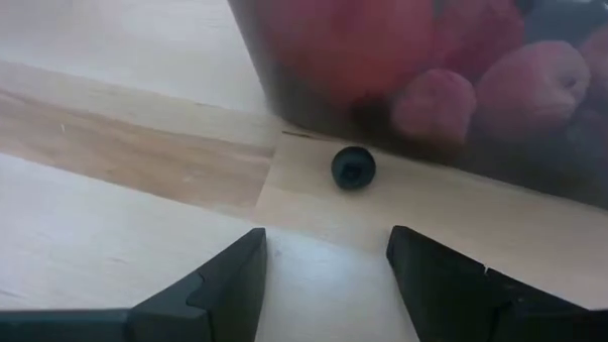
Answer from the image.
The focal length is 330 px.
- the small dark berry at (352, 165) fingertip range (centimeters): 2.5
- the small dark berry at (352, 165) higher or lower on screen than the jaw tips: higher
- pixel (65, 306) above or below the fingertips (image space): below
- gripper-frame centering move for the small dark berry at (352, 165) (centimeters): right 0.7, then up 2.2
